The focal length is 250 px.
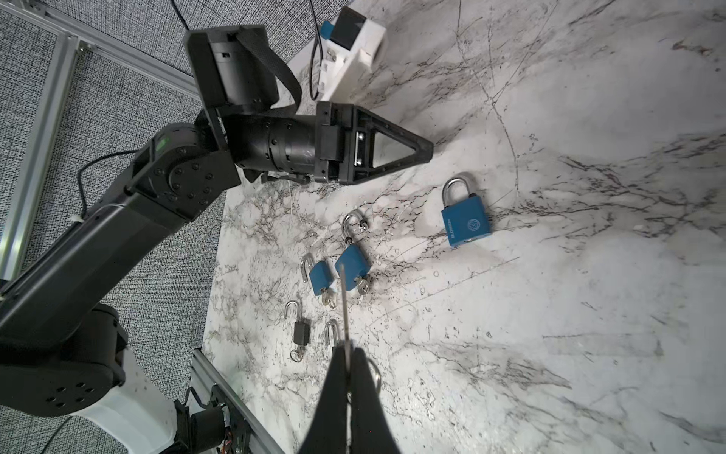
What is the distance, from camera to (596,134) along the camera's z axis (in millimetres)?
186

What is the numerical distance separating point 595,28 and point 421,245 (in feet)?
0.71

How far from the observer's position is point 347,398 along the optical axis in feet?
0.23

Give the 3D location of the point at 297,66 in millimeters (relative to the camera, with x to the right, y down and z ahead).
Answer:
(-123, -318, 569)

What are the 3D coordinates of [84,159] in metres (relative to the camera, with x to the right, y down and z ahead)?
(-0.666, -0.135, 0.628)

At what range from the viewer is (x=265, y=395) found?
444mm

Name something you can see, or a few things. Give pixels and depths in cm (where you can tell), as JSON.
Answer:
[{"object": "black padlock", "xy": [335, 328], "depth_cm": 34.3}, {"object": "thin silver key", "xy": [344, 297]}]

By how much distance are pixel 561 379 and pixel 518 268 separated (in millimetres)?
75

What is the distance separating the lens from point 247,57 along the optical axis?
8.41 inches

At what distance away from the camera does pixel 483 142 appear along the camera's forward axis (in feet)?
0.80

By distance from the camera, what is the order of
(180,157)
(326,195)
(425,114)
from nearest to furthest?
(180,157) → (425,114) → (326,195)

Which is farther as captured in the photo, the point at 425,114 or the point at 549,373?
the point at 425,114

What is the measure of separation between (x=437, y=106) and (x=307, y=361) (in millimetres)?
371

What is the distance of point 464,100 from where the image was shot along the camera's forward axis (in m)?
0.27

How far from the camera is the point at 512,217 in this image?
21.6cm

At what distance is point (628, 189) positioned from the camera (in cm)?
17.0

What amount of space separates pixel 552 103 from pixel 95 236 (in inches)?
15.94

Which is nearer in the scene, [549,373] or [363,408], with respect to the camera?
[363,408]
